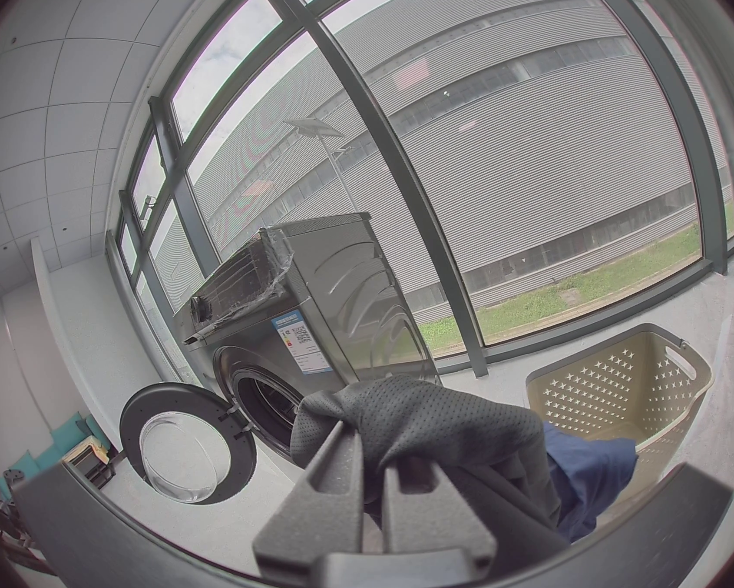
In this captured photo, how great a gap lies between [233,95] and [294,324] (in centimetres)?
161.9

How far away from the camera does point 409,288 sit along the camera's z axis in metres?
1.078

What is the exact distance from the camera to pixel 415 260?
3.322 feet

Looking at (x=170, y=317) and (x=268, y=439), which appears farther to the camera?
(x=170, y=317)

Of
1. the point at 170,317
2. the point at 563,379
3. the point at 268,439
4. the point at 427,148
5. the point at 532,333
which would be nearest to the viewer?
the point at 563,379

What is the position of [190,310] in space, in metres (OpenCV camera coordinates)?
(-0.441, 0.045, 0.476)

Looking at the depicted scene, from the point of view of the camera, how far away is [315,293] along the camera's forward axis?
0.345m

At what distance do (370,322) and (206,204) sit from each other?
171.5 cm

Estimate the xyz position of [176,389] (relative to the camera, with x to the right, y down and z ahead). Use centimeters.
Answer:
(-54.9, 27.9, 50.4)

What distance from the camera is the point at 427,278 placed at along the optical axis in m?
1.023

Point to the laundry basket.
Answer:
(619, 381)

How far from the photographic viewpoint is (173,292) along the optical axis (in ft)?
6.806

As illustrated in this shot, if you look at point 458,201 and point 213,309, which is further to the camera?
point 458,201

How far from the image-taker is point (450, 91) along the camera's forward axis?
698 mm

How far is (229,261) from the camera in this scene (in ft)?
1.138

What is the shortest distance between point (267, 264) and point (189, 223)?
1690 mm

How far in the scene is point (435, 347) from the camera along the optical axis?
115.2 cm

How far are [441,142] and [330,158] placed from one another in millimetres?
517
